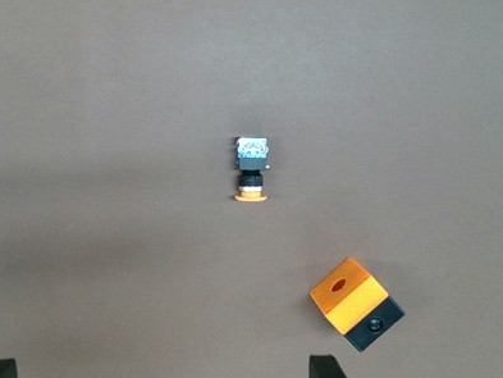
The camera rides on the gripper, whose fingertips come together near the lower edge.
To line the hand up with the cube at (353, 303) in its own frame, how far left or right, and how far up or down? right 19.4 cm / down 12.0 cm
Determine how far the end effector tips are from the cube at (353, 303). 44.8 cm
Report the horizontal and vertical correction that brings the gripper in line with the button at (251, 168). right 7.9 cm / up 3.0 cm
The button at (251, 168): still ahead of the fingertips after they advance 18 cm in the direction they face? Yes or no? yes
